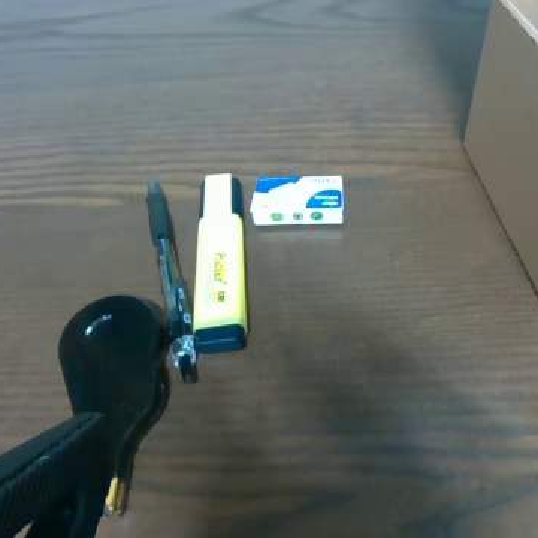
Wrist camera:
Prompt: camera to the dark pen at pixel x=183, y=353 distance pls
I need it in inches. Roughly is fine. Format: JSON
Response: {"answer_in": 9}

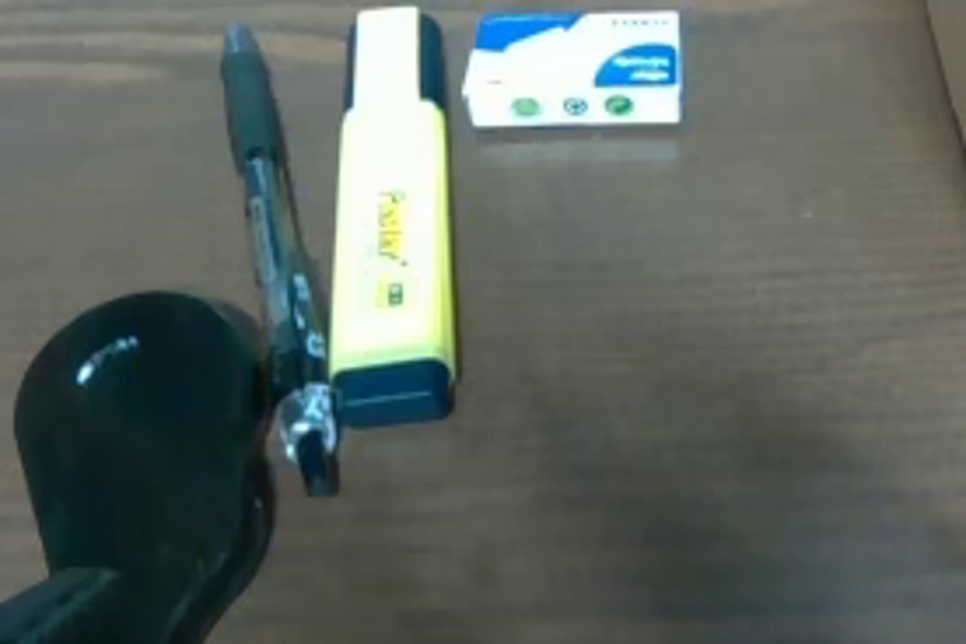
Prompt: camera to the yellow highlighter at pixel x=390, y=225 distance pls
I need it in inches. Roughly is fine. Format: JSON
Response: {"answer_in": 10}

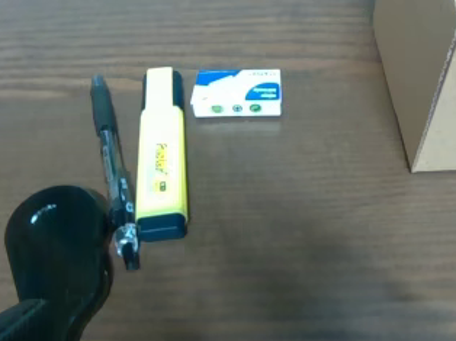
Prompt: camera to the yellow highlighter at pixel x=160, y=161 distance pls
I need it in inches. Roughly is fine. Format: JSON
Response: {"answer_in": 10}

